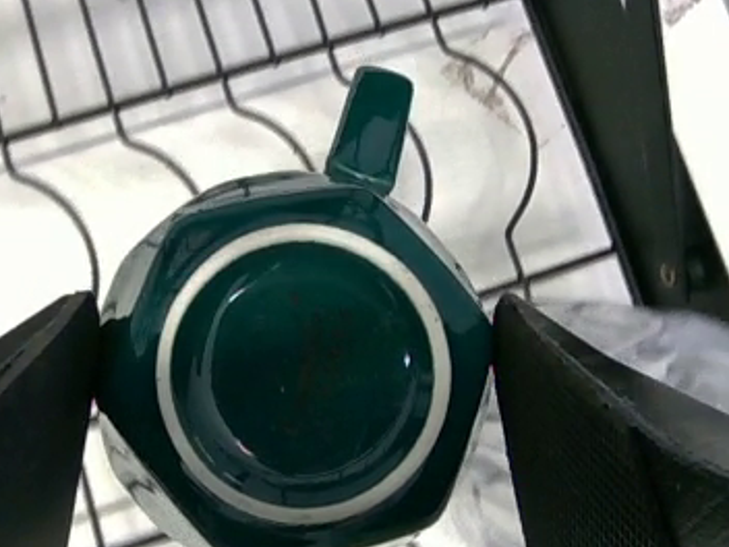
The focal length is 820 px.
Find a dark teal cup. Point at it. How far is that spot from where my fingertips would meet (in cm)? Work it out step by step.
Where the fingertips would meet: at (290, 299), depth ≈ 14.9 cm
Dark teal cup: at (293, 394), depth ≈ 12.4 cm
Ahead = object depth - fingertip depth = 12.4 - 14.9 = -2.5 cm
Right of the fingertips ≈ 0.1 cm
Down from the fingertips ≈ 1.2 cm
Distance = sqrt(ahead^2 + right^2 + down^2) = sqrt((-2.5)^2 + 0.1^2 + 1.2^2) = 2.8 cm
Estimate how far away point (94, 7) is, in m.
0.27
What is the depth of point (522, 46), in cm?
26.7
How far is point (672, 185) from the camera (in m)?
0.21
